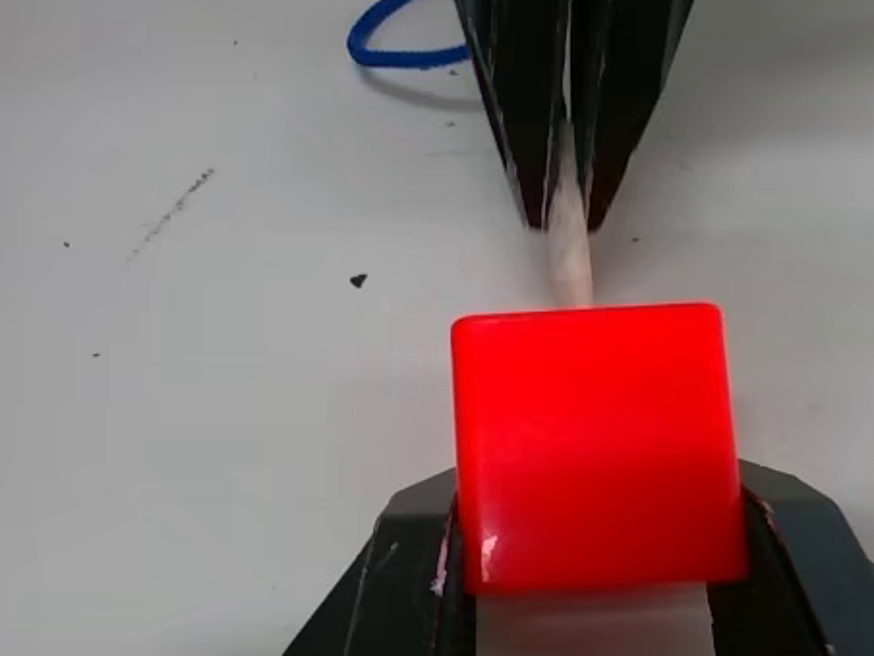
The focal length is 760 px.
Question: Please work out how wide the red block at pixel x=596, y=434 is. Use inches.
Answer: Close to 1.1 in.

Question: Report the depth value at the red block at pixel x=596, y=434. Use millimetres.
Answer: About 77 mm.

